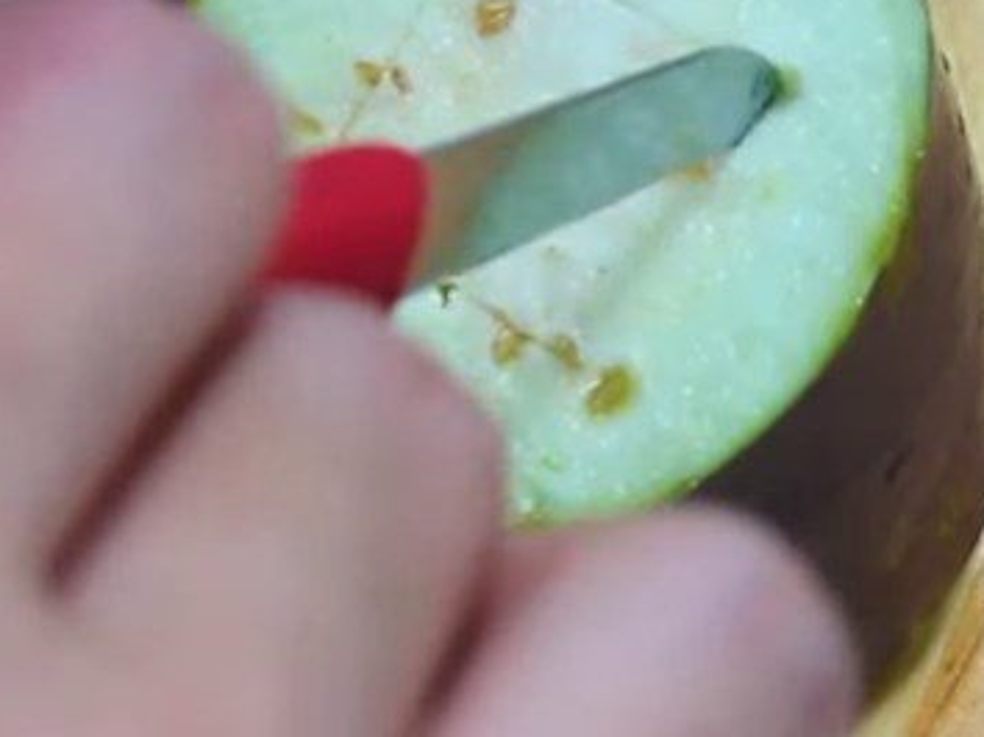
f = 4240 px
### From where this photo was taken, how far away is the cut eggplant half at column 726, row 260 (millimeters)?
369 mm

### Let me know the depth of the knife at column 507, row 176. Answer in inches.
13.0 in

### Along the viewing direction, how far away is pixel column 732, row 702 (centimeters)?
28.9 cm

